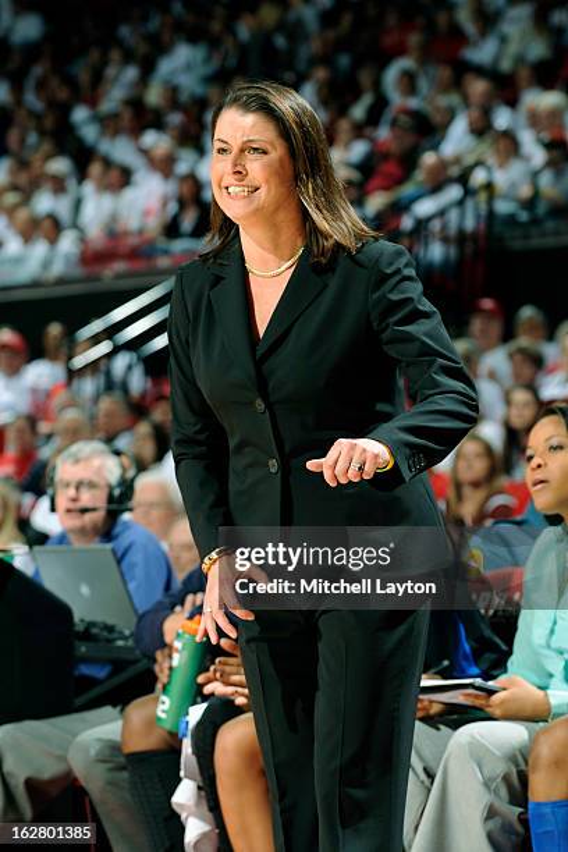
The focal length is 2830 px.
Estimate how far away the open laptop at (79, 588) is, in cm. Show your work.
Edges: (34, 548), (132, 632)
True span ≈ 35.0 cm
Span in the image = √((132 − 34)² + (632 − 548)²) = 129 px
Depth = focal length × true span / span in the image = 2830 × 35.0 / 129 = 767.8 cm
